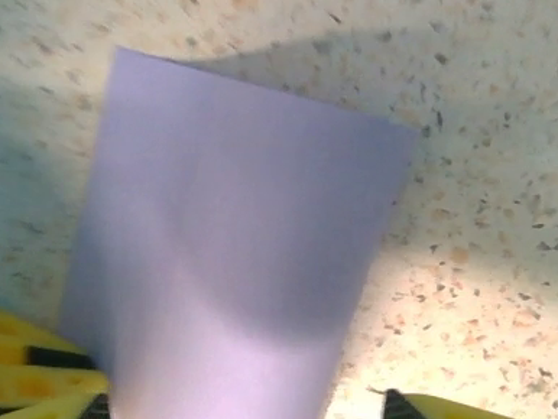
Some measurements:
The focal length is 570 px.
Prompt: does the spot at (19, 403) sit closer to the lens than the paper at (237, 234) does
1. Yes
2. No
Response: 1

